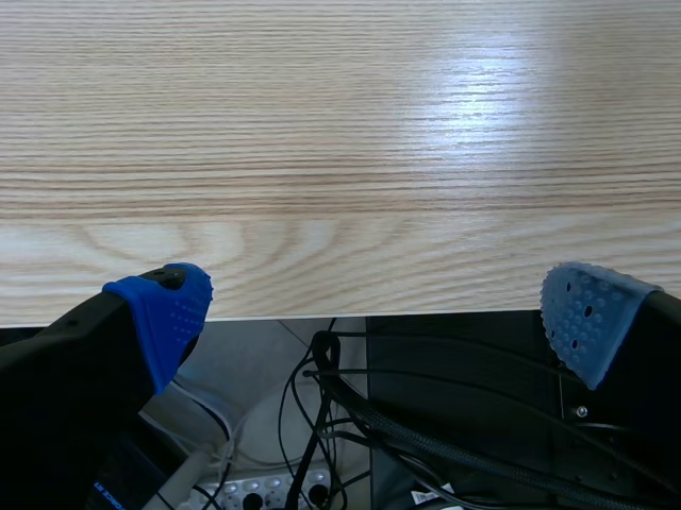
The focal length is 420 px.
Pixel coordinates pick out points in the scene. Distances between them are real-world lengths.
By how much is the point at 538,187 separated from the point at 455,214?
33mm

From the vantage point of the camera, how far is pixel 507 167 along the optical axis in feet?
0.50

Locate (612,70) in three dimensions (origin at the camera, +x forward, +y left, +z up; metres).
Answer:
(0.157, -0.101, 0.073)

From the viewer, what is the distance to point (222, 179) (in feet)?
0.49

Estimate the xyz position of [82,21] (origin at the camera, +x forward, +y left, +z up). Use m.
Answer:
(0.151, 0.095, 0.088)

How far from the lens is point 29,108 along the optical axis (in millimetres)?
148

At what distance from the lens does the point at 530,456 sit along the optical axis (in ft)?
1.19

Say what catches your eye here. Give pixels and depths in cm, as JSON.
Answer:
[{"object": "power strip", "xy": [316, 479], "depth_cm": 81.8}]

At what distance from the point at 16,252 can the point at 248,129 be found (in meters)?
0.09

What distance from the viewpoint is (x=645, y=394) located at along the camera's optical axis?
3.12 inches

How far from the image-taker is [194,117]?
0.15 metres

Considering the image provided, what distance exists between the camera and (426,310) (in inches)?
5.81

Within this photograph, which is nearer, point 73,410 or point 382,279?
point 73,410

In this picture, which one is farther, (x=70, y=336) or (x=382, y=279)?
(x=382, y=279)

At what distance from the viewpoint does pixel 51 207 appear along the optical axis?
14.5 cm

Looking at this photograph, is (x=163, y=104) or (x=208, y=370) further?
(x=208, y=370)

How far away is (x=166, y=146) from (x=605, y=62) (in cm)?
16.6
